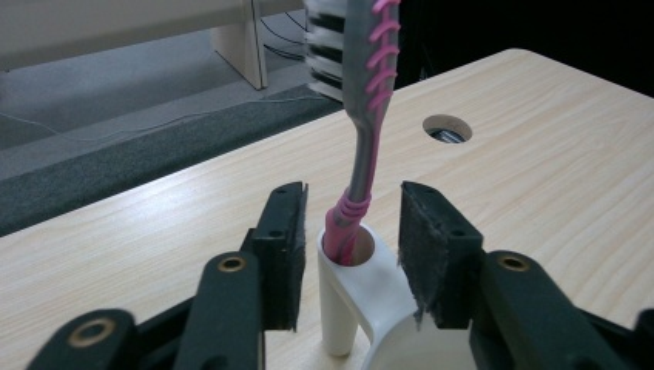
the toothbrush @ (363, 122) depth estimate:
7 cm.
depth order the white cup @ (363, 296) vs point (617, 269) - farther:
Point (617, 269).
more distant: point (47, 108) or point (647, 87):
Point (47, 108).
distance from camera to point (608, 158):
31 cm.
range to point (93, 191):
117 cm.
